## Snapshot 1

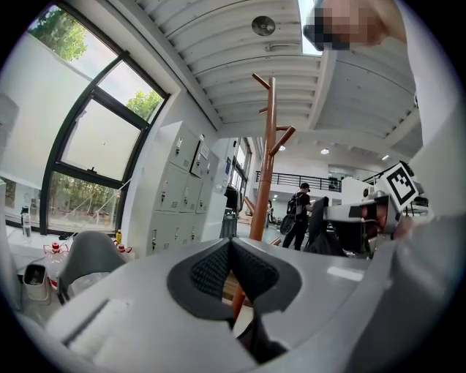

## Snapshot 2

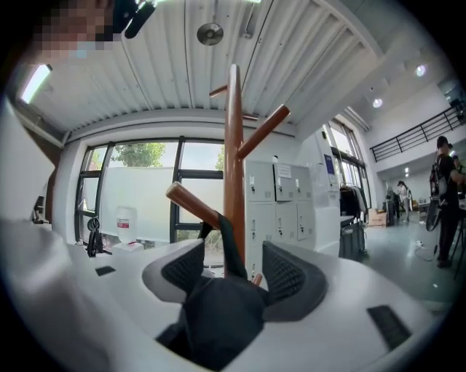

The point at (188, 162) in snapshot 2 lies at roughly 5.8 ft from the camera.
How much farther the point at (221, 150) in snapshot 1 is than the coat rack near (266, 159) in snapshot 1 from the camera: 8.0 ft.
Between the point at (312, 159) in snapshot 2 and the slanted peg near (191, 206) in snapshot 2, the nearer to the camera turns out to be the slanted peg near (191, 206) in snapshot 2.
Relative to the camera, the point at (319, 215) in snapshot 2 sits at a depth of 3.9 ft.
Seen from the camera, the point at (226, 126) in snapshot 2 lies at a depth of 0.6 ft.
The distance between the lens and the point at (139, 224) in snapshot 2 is 4.6 ft.
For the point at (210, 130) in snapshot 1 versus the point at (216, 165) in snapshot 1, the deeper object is the point at (210, 130) in snapshot 1.
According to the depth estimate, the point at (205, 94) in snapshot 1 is 5.3 ft from the camera.
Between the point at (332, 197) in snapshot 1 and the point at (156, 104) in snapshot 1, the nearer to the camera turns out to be the point at (156, 104) in snapshot 1.
